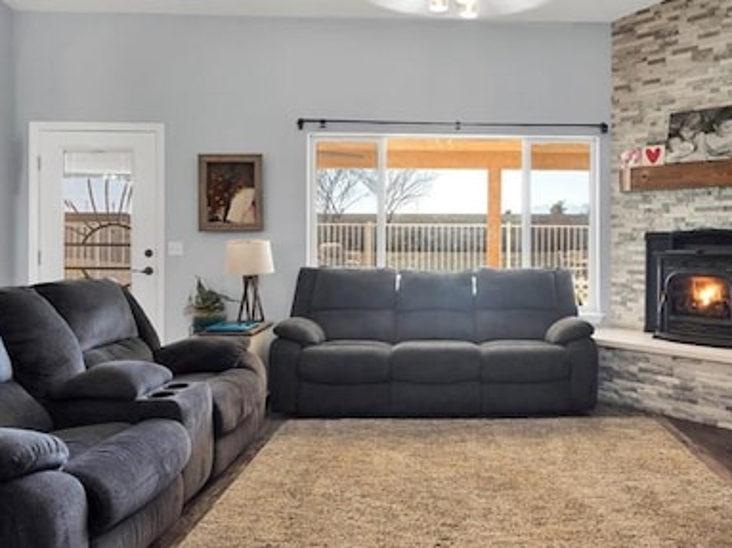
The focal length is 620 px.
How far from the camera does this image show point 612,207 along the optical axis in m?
4.90

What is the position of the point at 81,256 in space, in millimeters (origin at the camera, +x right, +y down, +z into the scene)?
(-2300, -151, 5455)

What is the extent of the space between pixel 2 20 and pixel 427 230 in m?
3.74

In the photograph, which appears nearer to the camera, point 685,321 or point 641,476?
point 641,476

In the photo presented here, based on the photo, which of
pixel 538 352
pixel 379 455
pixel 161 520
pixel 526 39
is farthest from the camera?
pixel 526 39

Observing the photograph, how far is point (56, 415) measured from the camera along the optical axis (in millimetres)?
2831

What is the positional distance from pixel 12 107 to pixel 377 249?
10.3 feet

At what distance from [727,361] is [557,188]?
6.64 feet

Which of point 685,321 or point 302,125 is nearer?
point 685,321

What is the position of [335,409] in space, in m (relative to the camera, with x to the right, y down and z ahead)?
(-0.19, 0.91, 4.26)

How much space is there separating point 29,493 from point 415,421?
2.56 m

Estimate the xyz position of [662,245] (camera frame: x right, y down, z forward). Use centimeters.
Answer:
(229, -22, 450)

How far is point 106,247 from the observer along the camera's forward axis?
5420 mm

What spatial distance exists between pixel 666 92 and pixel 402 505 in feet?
12.1

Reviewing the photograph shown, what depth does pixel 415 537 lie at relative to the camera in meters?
2.47

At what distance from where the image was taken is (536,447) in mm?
3462

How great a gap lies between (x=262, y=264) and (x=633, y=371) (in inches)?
111

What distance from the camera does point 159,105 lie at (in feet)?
17.3

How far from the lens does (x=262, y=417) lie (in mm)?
3902

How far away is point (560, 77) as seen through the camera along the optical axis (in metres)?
4.92

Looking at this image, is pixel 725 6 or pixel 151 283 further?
pixel 151 283

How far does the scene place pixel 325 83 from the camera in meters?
5.15

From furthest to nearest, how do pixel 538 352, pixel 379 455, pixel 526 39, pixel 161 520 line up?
pixel 526 39 → pixel 538 352 → pixel 379 455 → pixel 161 520
